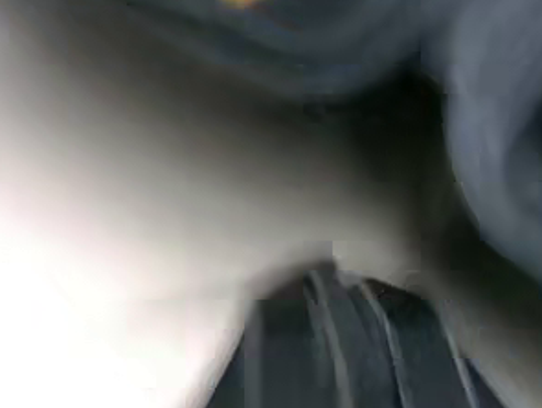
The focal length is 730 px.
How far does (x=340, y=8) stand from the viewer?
90mm

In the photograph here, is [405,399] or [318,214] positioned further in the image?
[318,214]

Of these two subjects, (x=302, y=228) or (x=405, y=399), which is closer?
(x=405, y=399)

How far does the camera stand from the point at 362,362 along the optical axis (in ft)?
0.22

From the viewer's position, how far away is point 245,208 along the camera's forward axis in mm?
102

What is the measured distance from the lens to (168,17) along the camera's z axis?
9.4cm

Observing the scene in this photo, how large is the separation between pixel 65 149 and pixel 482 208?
0.202ft

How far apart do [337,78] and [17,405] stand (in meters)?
0.06

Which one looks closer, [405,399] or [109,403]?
[405,399]

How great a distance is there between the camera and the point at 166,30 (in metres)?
0.10

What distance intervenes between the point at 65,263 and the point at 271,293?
0.03 m

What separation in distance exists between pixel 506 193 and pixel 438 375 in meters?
0.03

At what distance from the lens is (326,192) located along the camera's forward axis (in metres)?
0.10

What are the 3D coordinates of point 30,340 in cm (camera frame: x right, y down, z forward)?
(-3.2, 1.8, 9.6)

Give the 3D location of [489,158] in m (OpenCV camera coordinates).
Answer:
(0.026, -0.005, 0.086)

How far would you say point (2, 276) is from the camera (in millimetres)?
101

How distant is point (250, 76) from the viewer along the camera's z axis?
0.300ft

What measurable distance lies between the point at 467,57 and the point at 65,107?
0.198 ft

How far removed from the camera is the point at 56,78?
0.12 m

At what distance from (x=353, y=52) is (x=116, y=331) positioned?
0.05 m

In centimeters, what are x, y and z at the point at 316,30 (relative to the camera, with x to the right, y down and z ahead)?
(0.6, -2.0, 8.8)
